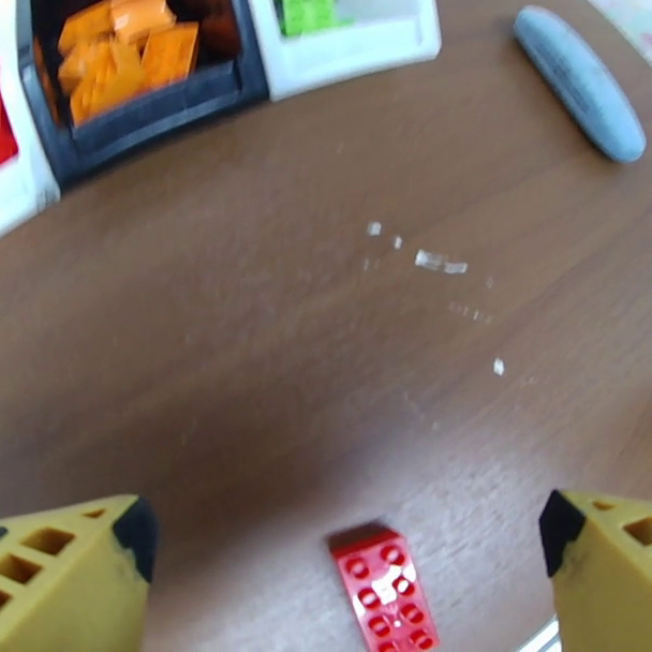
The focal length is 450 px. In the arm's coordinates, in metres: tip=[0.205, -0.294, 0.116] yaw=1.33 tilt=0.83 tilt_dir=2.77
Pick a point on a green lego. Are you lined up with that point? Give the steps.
Green lego: pixel (306, 16)
Spot straight below the gripper: (306, 499)
Gap right in the picture ~ -0.015 m
Gap up in the picture ~ 0.262 m
Picture right, in the arm's axes = (cos(yaw), sin(yaw)) = (cos(1.33), sin(1.33)) = (0.238, 0.971)
Picture up, in the arm's axes = (-sin(yaw), cos(yaw)) = (-0.971, 0.238)
Move = gap right * picture right + gap up * picture up = -0.015 * (0.238, 0.971) + 0.262 * (-0.971, 0.238) = (-0.258, 0.048) m
New position = tip + move = (0.205, -0.294) + (-0.258, 0.048) = (-0.053, -0.246) m
Length of the move = sqrt((-0.258)**2 + 0.048**2) = 0.262 m
Lined up (within 0.02 m)? 0.262 >= 0.02, so no
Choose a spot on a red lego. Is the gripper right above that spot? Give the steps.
Red lego: pixel (376, 566)
Spot straight below the gripper: (306, 499)
Gap right in the picture ~ 0.028 m
Gap up in the picture ~ -0.030 m
Picture right, in the arm's axes = (cos(yaw), sin(yaw)) = (cos(1.33), sin(1.33)) = (0.238, 0.971)
Picture up, in the arm's axes = (-sin(yaw), cos(yaw)) = (-0.971, 0.238)
Move = gap right * picture right + gap up * picture up = 0.028 * (0.238, 0.971) + (-0.030) * (-0.971, 0.238) = (0.036, 0.020) m
New position = tip + move = (0.205, -0.294) + (0.036, 0.020) = (0.241, -0.274) m
Length of the move = sqrt(0.036**2 + 0.020**2) = 0.041 m
Lined up (within 0.02 m)? 0.041 >= 0.02, so no
